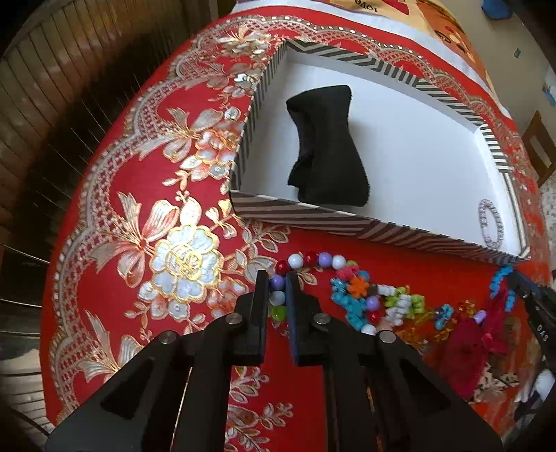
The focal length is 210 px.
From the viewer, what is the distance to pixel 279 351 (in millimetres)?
116

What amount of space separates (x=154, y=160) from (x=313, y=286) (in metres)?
0.162

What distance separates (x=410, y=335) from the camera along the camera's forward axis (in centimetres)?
11.7

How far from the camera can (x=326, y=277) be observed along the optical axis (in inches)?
5.21

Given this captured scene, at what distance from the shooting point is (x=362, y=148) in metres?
0.168

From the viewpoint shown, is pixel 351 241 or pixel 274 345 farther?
pixel 351 241

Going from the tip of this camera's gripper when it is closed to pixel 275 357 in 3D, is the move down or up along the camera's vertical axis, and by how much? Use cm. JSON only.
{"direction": "down", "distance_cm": 4.5}

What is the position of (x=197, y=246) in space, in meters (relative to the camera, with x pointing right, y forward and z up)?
(-0.051, 0.136, -0.012)

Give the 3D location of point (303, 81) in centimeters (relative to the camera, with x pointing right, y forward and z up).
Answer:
(3.2, 19.7, 16.3)

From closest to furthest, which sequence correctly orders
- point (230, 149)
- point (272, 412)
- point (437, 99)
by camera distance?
point (272, 412)
point (230, 149)
point (437, 99)

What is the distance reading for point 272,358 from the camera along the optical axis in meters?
0.115

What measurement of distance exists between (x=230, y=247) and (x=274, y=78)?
16.3cm

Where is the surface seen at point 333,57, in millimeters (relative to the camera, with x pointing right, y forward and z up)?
(72, 195, 209)

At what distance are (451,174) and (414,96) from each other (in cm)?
12.9

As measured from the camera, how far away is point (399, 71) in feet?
0.606

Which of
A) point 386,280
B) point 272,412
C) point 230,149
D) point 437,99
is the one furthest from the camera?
point 437,99

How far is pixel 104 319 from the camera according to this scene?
0.370 ft

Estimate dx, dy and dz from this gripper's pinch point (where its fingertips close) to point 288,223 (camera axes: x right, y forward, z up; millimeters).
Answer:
(9, 2, 37)

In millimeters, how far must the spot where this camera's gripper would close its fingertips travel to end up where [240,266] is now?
24

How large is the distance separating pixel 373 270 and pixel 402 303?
32 mm

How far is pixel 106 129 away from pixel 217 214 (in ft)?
0.716

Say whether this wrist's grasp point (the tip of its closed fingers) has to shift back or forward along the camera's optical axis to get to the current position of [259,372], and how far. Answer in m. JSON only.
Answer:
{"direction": "back", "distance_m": 0.019}

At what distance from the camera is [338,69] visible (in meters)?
0.208

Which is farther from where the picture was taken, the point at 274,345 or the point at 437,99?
the point at 437,99

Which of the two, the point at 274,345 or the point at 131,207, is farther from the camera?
the point at 131,207

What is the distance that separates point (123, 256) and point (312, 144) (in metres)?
0.157

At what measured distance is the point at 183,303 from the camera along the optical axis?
0.123 meters
